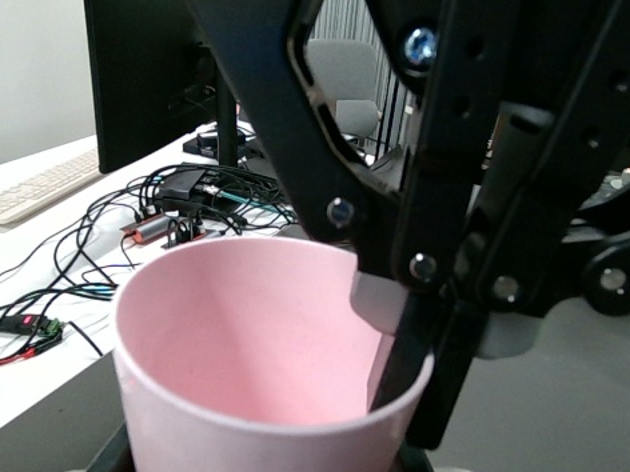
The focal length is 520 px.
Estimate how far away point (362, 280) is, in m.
0.11
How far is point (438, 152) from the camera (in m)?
0.09
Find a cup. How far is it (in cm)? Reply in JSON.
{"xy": [246, 350], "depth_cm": 15.3}
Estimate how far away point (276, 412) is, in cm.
16.2
